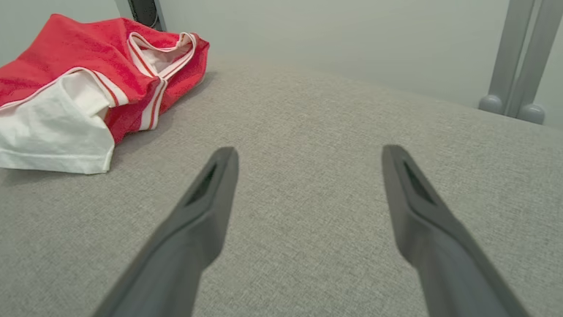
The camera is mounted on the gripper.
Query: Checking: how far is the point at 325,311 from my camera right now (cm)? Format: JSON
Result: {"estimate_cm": 21.8}
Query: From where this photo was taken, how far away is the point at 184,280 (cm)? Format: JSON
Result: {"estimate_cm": 7.5}
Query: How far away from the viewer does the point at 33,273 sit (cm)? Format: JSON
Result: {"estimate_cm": 27.6}
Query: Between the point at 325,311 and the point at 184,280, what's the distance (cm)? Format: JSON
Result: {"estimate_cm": 16.4}
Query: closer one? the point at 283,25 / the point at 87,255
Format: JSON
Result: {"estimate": "point at 87,255"}
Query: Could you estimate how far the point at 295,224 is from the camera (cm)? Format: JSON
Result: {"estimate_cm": 26.9}
